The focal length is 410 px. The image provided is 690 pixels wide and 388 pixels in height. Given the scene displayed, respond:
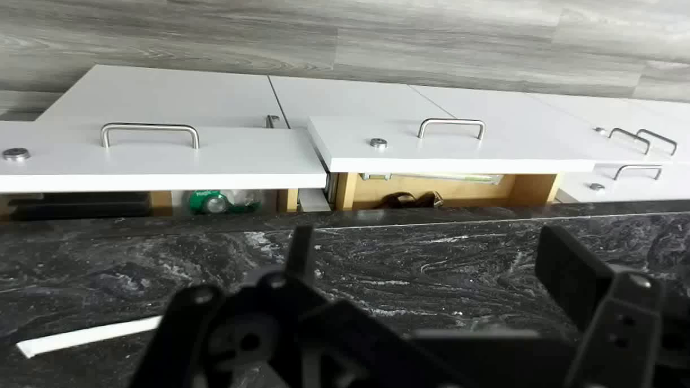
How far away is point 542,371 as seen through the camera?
85mm

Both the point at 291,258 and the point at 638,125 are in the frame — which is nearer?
the point at 291,258

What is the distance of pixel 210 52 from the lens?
1196mm

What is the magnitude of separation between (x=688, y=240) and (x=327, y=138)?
63.8cm

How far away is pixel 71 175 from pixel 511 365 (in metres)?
0.499

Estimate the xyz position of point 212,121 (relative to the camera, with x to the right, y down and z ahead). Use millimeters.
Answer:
(-250, -137, 782)

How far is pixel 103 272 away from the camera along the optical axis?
457 millimetres

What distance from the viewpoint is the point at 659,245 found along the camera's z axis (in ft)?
2.249

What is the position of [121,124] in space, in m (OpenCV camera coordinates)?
(-0.283, -0.088, 0.526)

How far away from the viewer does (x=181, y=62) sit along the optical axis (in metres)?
1.187

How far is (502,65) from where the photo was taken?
1491 mm

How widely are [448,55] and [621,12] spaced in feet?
2.255

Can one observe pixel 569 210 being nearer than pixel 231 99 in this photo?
Yes

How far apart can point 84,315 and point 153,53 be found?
89.2 cm

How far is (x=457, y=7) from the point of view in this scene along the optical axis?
1330 millimetres

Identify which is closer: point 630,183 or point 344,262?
point 344,262

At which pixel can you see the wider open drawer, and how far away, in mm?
(152, 156), 510 mm

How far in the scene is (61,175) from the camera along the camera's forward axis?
451 millimetres
